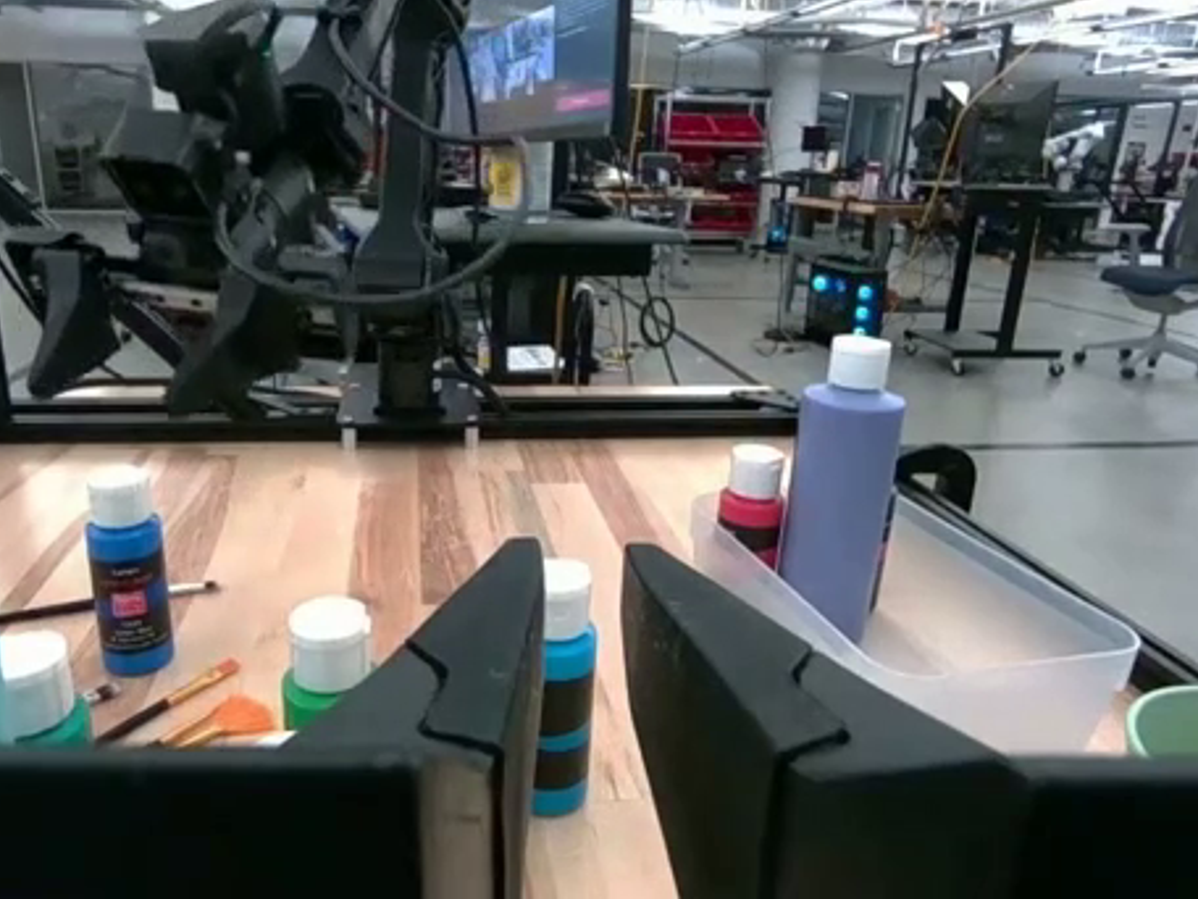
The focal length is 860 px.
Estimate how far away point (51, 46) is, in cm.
417.5
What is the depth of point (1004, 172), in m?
4.154
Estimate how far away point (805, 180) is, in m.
4.938
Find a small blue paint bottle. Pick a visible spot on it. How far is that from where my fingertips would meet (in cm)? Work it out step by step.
Where the fingertips would meet: at (585, 576), depth: about 10.9 cm
Small blue paint bottle: at (122, 534), depth: about 40.2 cm
Ahead = object depth - fingertip depth = 40.2 - 10.9 = 29.3 cm
Right of the fingertips: about -19.1 cm
Down from the fingertips: about 3.1 cm
Total distance = sqrt(ahead^2 + right^2 + down^2) = sqrt(29.3^2 + (-19.1)^2 + 3.1^2) = 35.1 cm
